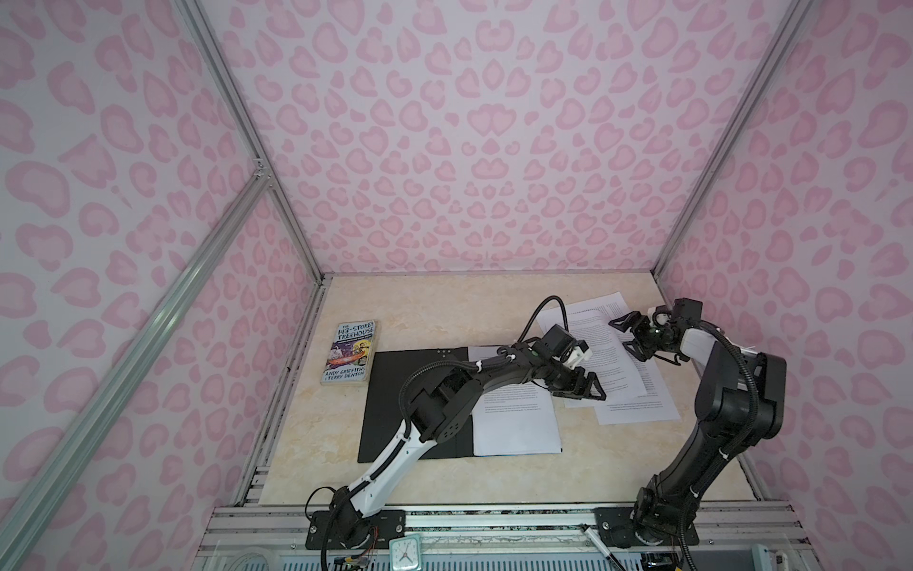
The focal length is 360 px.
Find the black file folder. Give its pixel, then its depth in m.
(388, 364), 1.037 m
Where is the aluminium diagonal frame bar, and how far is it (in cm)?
(142, 348), 57.8 cm
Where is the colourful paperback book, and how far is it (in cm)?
(348, 361), 98.7 cm
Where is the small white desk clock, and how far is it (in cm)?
(404, 554), 69.8 cm
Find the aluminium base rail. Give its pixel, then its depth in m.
(254, 528), 0.763 m
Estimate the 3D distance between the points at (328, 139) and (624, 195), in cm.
83.9
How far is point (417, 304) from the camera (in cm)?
115.6
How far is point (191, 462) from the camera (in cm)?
72.3
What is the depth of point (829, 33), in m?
0.671
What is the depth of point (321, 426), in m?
0.902
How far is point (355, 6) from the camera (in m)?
0.725
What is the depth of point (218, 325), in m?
0.798
